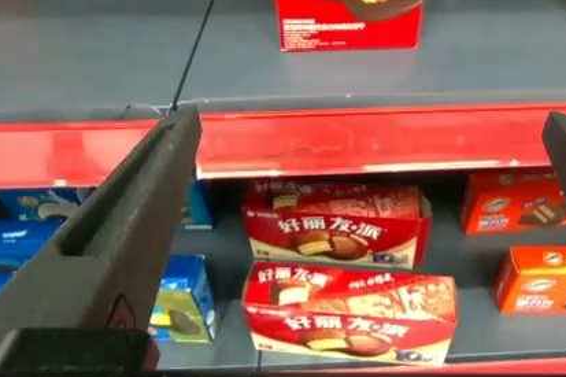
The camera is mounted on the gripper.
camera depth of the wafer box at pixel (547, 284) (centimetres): 56.6
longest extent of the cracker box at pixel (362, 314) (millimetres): 239
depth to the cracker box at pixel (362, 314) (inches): 19.7
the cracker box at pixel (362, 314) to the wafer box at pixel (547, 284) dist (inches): 9.7
